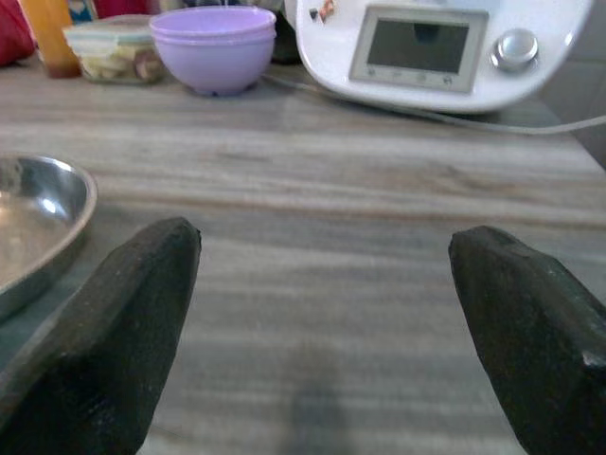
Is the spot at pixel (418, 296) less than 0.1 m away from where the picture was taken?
nope

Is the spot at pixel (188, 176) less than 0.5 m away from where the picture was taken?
yep

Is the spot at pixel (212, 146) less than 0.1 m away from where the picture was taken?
nope

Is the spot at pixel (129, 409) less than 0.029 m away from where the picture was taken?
nope

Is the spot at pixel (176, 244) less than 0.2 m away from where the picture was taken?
yep

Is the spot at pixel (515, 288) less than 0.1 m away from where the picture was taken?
yep

